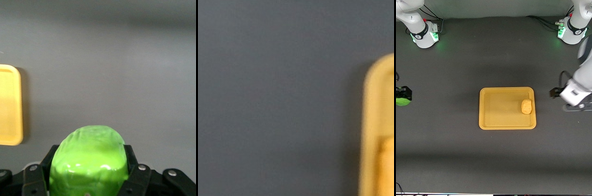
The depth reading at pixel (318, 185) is 0.442 m.
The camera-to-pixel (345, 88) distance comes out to 0.434 m.
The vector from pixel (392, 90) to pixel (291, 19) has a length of 0.141 m.
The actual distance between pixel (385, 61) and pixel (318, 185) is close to 0.163 m.
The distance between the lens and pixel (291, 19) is 0.424 m.
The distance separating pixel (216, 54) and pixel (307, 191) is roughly 0.194 m.
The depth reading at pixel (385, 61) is 0.411 m.
